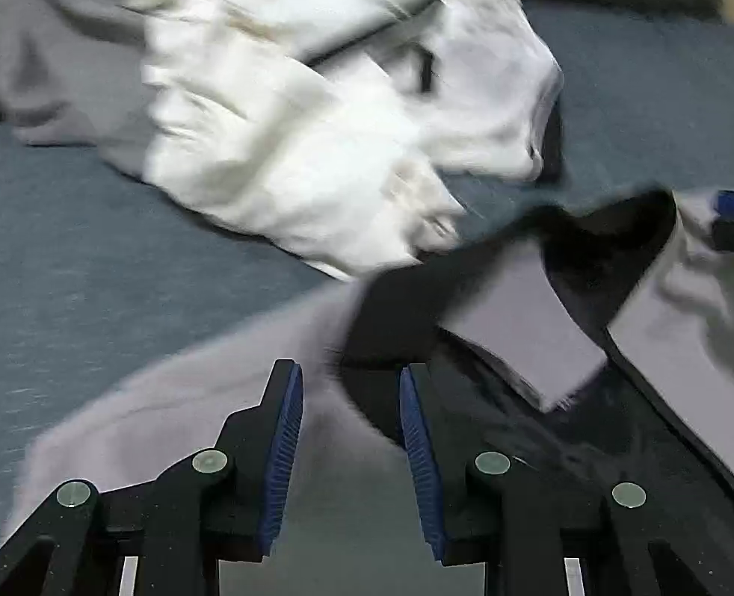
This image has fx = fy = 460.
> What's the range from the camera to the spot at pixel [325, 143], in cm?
24.5
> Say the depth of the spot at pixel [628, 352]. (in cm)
23.2
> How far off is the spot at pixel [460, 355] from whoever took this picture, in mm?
230
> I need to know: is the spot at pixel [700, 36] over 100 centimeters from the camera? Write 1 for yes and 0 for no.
0
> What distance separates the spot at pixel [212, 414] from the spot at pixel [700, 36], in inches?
36.9
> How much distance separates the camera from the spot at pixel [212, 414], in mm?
193
